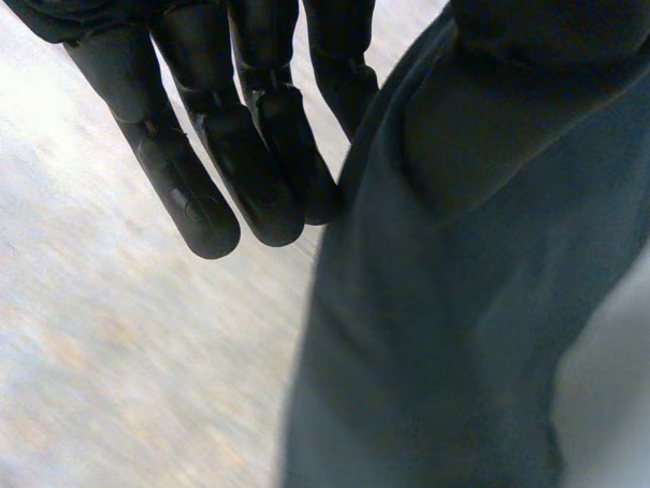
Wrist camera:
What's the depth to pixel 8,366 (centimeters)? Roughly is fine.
50 cm
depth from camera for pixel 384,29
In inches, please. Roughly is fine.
27 in
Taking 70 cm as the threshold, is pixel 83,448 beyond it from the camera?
No
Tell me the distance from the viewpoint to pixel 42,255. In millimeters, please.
539 mm
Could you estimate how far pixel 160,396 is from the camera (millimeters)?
523 mm
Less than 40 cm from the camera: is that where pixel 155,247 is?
No
